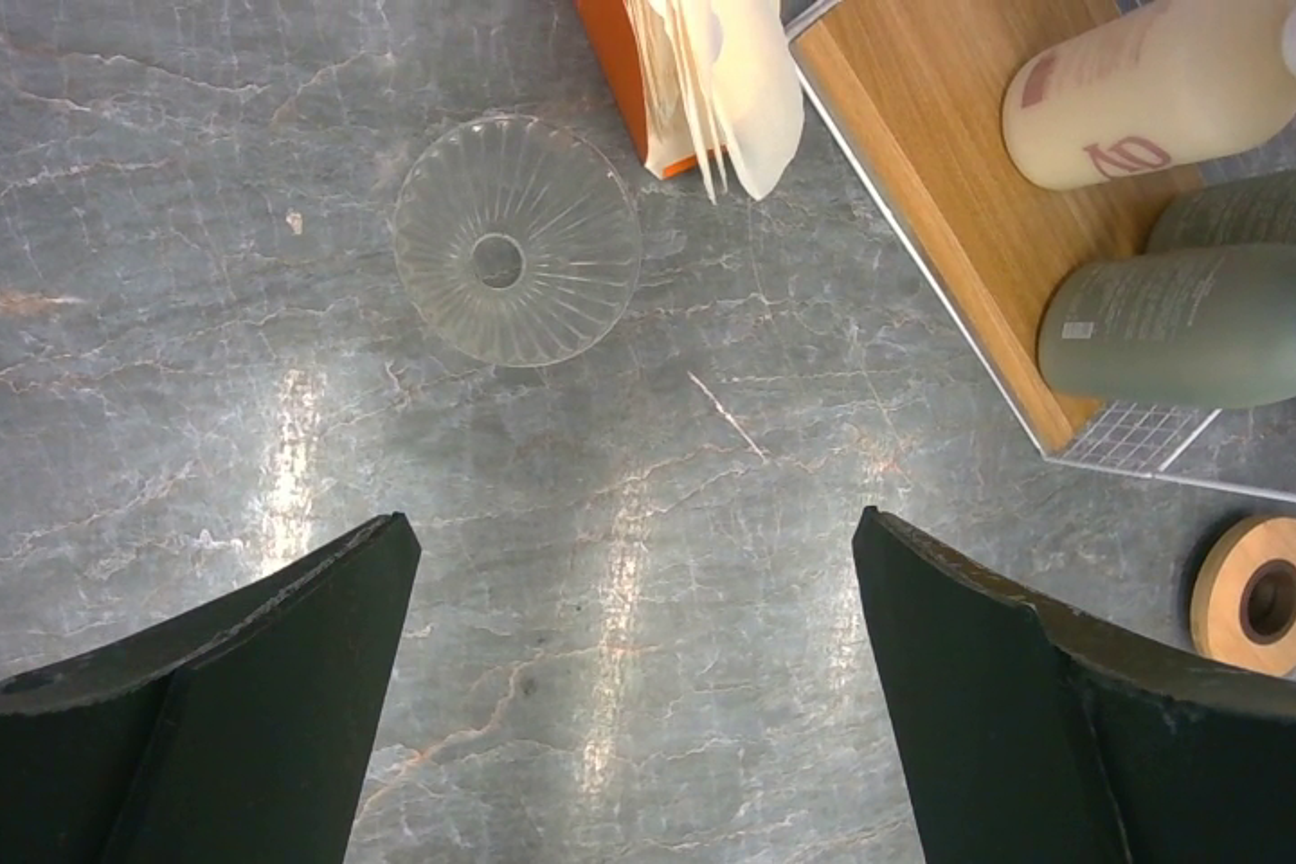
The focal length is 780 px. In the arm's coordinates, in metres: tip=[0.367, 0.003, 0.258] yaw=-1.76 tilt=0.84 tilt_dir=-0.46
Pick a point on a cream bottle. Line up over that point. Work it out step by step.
Cream bottle: pixel (1147, 92)
Going straight down, the gripper lands at: (492, 435)
Gap right in the picture ≈ 0.284 m
Gap up in the picture ≈ 0.158 m
Picture right, in the arm's axes = (cos(yaw), sin(yaw)) = (cos(-1.76), sin(-1.76)) = (-0.188, -0.982)
Picture up, in the arm's axes = (-sin(yaw), cos(yaw)) = (0.982, -0.188)
Move = gap right * picture right + gap up * picture up = 0.284 * (-0.188, -0.982) + 0.158 * (0.982, -0.188) = (0.102, -0.309) m
Target = tip + move = (0.367, 0.003) + (0.102, -0.309) = (0.469, -0.306) m
Length of the move = sqrt(0.102^2 + (-0.309)^2) = 0.325 m
Lined up to begin with (within 0.02 m)? 0.325 >= 0.02, so no
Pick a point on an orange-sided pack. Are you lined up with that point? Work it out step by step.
Orange-sided pack: pixel (620, 62)
Going straight down, the gripper lands at: (492, 435)
Gap right in the picture ≈ 0.053 m
Gap up in the picture ≈ 0.167 m
Picture right, in the arm's axes = (cos(yaw), sin(yaw)) = (cos(-1.76), sin(-1.76)) = (-0.188, -0.982)
Picture up, in the arm's axes = (-sin(yaw), cos(yaw)) = (0.982, -0.188)
Move = gap right * picture right + gap up * picture up = 0.053 * (-0.188, -0.982) + 0.167 * (0.982, -0.188) = (0.154, -0.083) m
Target = tip + move = (0.367, 0.003) + (0.154, -0.083) = (0.521, -0.080) m
Length of the move = sqrt(0.154^2 + (-0.083)^2) = 0.175 m
Lined up (within 0.02 m)? 0.175 >= 0.02, so no
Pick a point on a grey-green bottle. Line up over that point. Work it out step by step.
Grey-green bottle: pixel (1201, 324)
Going straight down, the gripper lands at: (492, 435)
Gap right in the picture ≈ 0.320 m
Gap up in the picture ≈ 0.054 m
Picture right, in the arm's axes = (cos(yaw), sin(yaw)) = (cos(-1.76), sin(-1.76)) = (-0.188, -0.982)
Picture up, in the arm's axes = (-sin(yaw), cos(yaw)) = (0.982, -0.188)
Move = gap right * picture right + gap up * picture up = 0.320 * (-0.188, -0.982) + 0.054 * (0.982, -0.188) = (-0.007, -0.324) m
Target = tip + move = (0.367, 0.003) + (-0.007, -0.324) = (0.360, -0.321) m
Length of the move = sqrt((-0.007)^2 + (-0.324)^2) = 0.324 m
Lined up to begin with (within 0.02 m)? 0.324 >= 0.02, so no
